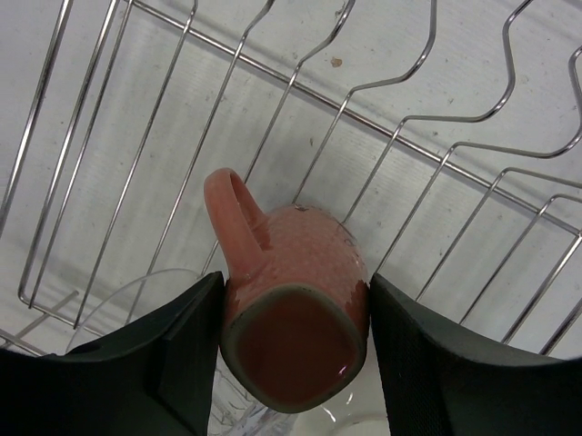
How far from the camera would you say the pink handled mug located at (x=291, y=318) is? A rough figure will do.

Around 11 cm.

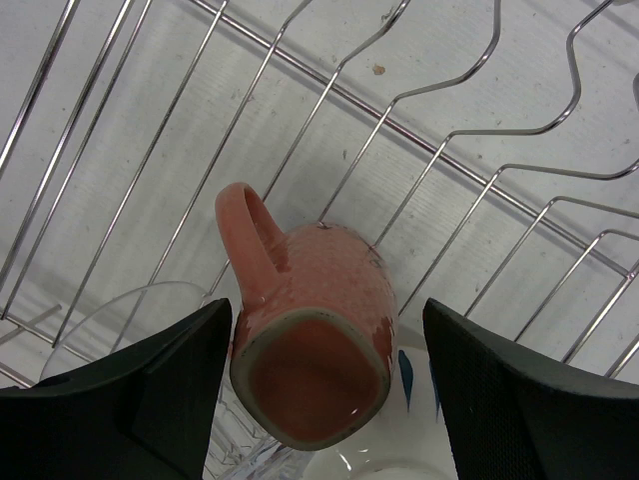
How far from the camera would you say the pink handled mug located at (x=315, y=340) is? A rough figure will do.

Around 11 cm.

